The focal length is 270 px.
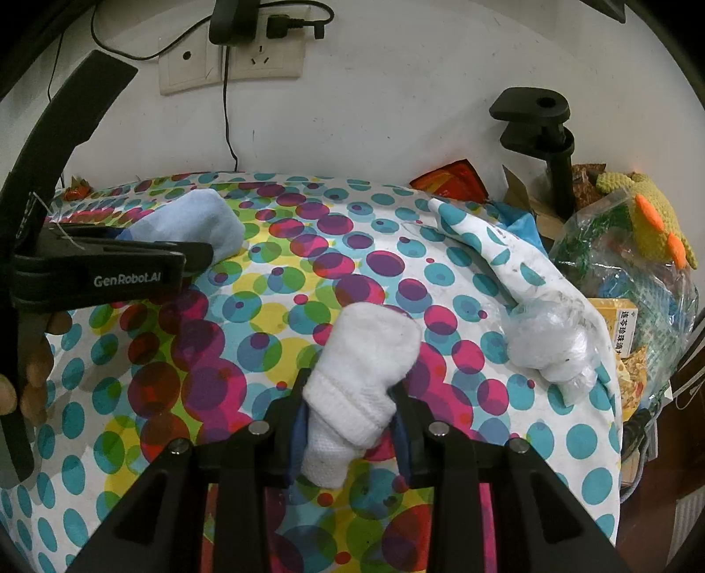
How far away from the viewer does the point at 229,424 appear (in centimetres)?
11.0

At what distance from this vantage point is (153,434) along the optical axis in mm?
98

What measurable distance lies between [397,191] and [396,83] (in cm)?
12.1

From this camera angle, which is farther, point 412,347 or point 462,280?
point 462,280

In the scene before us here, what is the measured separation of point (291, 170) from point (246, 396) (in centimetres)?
25.3

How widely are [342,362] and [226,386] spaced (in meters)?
0.07

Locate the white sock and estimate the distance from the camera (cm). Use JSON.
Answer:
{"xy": [361, 388], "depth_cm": 8.8}

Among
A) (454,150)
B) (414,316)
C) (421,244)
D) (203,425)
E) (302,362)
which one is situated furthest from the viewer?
(454,150)

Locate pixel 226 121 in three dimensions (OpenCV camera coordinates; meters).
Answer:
(-0.134, -0.202, 0.227)

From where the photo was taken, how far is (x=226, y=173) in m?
0.27

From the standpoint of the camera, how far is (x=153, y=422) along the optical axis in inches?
3.99

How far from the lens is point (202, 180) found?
0.844 ft

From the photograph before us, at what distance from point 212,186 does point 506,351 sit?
31.4 cm

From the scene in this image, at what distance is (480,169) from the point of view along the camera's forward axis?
0.853 feet

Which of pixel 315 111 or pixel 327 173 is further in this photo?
pixel 327 173

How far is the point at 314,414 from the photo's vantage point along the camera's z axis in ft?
0.30

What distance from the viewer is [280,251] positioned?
191 mm

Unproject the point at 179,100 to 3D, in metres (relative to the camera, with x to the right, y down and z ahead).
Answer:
(-0.192, -0.233, 0.196)
